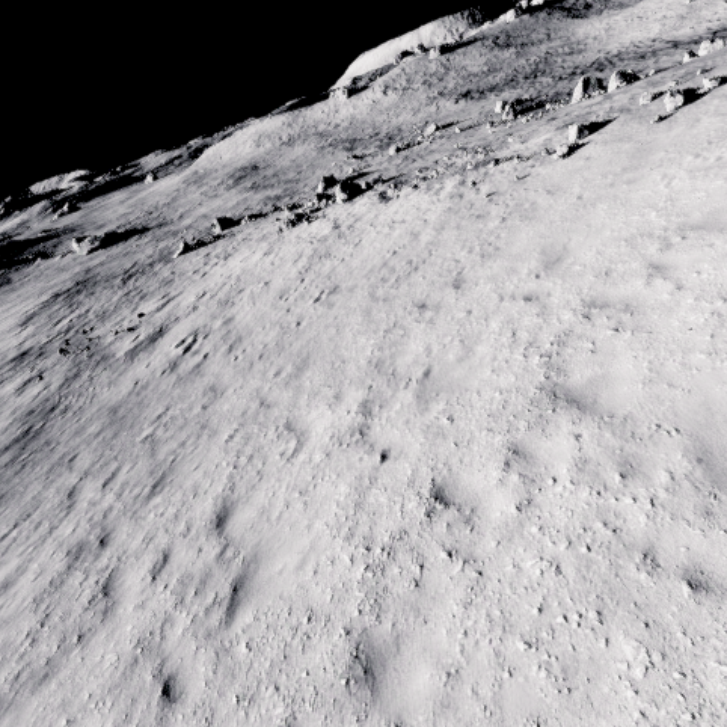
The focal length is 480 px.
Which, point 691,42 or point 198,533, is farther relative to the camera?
point 691,42

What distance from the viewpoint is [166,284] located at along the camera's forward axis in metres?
30.6

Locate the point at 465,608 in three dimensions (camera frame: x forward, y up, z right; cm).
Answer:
(510, -254, 104)

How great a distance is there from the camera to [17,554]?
9796 millimetres

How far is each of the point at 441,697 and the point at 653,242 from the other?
7914 mm

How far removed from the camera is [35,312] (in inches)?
1566

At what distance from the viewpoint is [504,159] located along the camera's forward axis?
19047mm

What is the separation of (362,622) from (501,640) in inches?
62.0

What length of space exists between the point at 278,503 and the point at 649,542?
5.19 meters

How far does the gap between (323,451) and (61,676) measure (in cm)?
497

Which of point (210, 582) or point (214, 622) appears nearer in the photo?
point (214, 622)

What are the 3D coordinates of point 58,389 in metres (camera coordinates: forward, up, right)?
(18.51, -1.04, -12.17)

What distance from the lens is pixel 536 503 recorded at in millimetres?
5691

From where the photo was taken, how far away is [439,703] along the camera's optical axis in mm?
4507

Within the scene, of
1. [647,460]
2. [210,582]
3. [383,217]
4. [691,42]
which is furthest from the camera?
[691,42]

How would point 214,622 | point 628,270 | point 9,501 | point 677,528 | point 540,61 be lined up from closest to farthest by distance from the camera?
point 677,528
point 214,622
point 628,270
point 9,501
point 540,61

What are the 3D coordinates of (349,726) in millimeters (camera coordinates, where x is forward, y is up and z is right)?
(4679, -3497, -150)

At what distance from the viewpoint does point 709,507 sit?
4.77 meters

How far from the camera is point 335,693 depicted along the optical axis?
4987 millimetres

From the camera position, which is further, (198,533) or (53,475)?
(53,475)

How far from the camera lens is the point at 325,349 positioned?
39.0 feet

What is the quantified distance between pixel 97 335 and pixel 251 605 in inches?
890

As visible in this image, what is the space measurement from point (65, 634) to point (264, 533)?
3.54 metres
